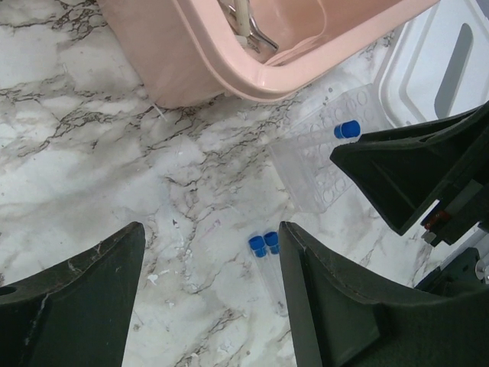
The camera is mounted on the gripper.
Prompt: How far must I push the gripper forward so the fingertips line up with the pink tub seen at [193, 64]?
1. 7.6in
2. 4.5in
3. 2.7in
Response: 3

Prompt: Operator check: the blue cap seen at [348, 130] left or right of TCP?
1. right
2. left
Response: 1

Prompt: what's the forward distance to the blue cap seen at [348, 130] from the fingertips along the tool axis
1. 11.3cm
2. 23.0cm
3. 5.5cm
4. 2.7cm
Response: 1

